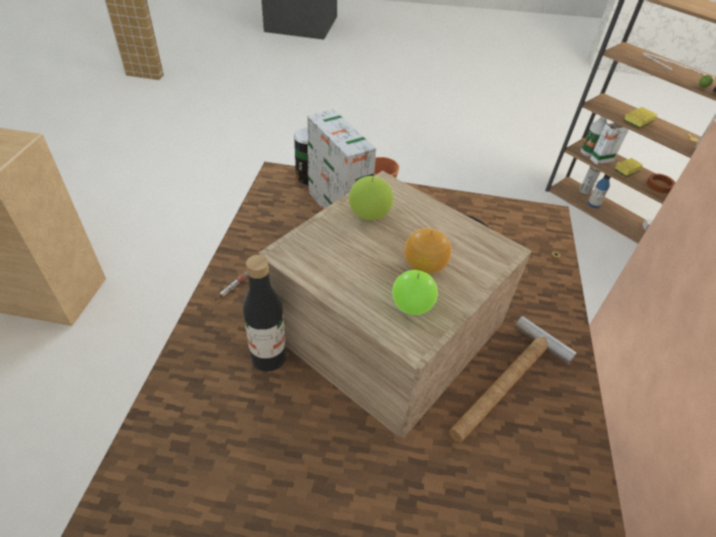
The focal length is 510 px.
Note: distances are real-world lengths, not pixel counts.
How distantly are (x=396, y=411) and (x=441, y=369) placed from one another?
0.091m

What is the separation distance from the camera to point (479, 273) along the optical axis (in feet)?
2.574

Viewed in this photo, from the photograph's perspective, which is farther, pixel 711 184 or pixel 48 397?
pixel 48 397

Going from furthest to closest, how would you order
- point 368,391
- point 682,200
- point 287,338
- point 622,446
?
point 622,446 → point 682,200 → point 287,338 → point 368,391

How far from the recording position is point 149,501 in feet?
2.335

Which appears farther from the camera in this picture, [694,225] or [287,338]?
[694,225]

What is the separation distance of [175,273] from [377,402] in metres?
1.315

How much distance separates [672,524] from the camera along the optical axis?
3.114 ft

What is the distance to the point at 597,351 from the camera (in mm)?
1422

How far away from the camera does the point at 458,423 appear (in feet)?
2.600

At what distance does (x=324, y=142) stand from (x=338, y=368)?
1.550 ft

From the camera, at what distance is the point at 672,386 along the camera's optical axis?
102.4 cm

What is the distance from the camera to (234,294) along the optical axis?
981mm

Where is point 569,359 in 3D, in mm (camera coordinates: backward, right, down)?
(-891, 366, 157)

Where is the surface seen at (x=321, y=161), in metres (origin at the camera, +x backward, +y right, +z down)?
(-1.083, -0.076, -0.225)

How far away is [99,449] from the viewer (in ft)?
4.640

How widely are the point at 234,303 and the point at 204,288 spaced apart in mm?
73
